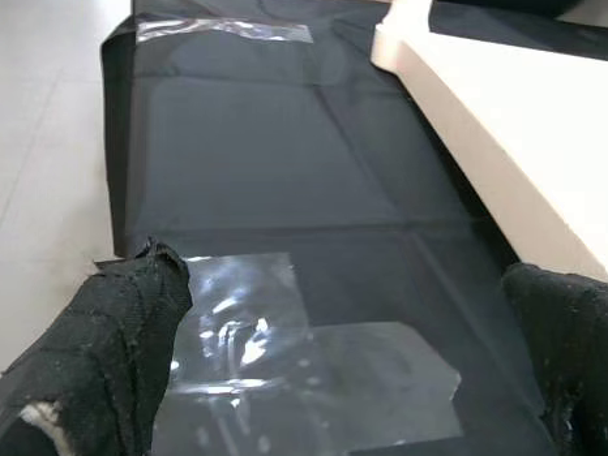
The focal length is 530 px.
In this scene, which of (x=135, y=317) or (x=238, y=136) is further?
(x=238, y=136)

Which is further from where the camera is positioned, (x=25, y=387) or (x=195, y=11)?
(x=195, y=11)

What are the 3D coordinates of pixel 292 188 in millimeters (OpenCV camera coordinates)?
(-6, -21, 286)

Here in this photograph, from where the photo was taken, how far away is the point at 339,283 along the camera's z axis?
229 mm

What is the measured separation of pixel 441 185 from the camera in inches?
12.24

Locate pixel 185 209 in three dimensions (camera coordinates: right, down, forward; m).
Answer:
(-0.057, -0.009, 0.256)

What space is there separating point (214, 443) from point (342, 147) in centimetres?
21.0

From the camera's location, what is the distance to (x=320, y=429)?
171 mm

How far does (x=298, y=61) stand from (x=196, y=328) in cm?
30.8

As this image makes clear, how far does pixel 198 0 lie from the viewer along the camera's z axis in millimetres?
564

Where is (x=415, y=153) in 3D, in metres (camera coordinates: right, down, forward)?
(0.072, -0.049, 0.341)

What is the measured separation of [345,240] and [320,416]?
97 mm

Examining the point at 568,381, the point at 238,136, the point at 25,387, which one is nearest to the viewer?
the point at 25,387

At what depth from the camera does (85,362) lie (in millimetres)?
66

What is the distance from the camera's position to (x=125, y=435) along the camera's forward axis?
75 millimetres

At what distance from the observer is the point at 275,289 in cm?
22.1

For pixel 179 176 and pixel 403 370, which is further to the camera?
pixel 179 176

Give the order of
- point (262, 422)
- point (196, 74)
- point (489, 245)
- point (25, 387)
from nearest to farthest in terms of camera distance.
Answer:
point (25, 387), point (262, 422), point (489, 245), point (196, 74)

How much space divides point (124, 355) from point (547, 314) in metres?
0.068

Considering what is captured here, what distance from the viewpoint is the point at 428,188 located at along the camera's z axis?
0.307m

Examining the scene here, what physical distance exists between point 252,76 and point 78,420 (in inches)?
14.51

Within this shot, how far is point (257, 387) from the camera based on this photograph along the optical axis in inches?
7.21

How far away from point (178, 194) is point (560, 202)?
0.178 meters
